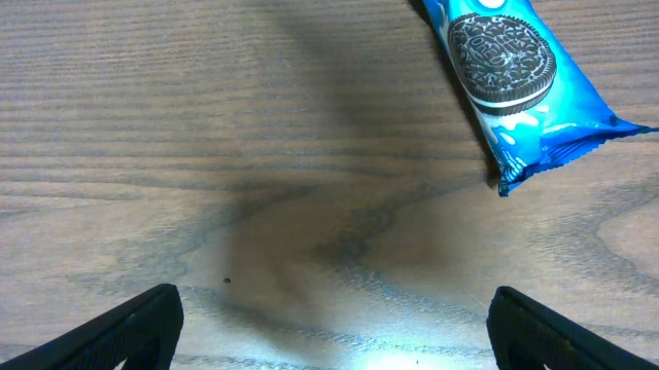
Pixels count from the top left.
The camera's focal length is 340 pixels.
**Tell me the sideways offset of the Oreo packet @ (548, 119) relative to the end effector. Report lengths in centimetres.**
Best guess: 8.4 centimetres to the right.

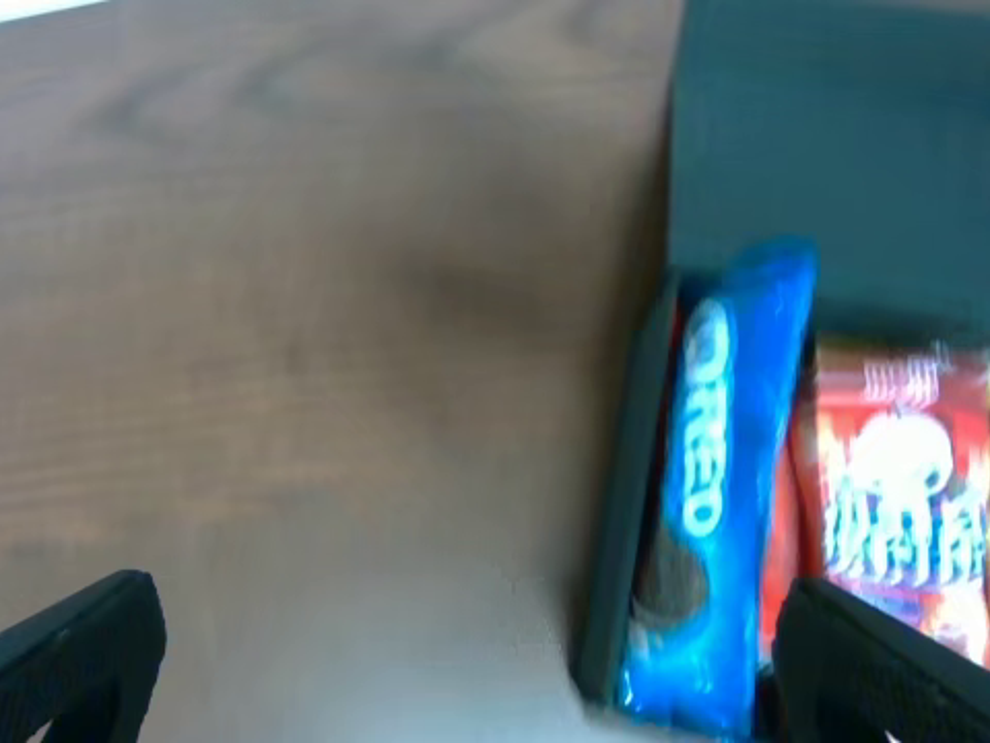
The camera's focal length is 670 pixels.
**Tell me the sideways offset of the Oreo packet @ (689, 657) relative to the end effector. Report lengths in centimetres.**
Best guess: 7.7 centimetres to the right.

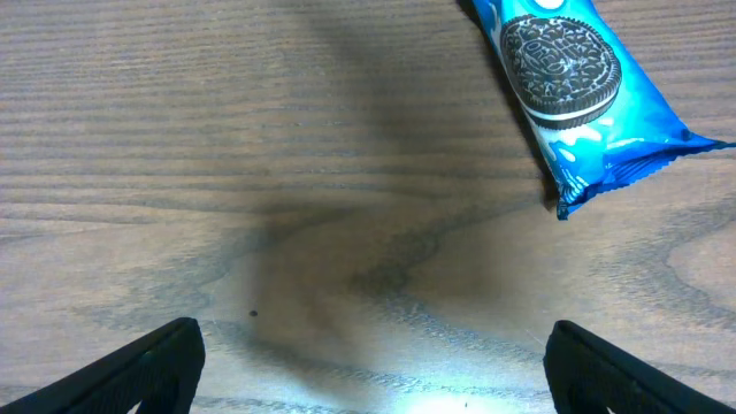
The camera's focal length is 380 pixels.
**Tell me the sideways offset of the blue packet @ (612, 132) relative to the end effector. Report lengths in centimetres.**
Best guess: 8.4 centimetres to the right.

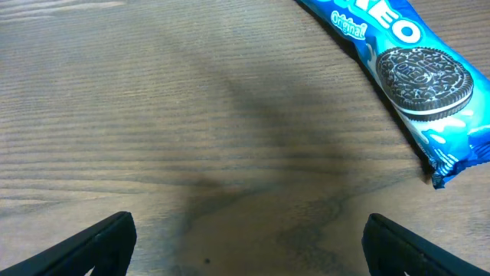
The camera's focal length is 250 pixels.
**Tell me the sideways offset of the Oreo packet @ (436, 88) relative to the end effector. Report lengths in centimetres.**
Best guess: 9.3 centimetres to the right.

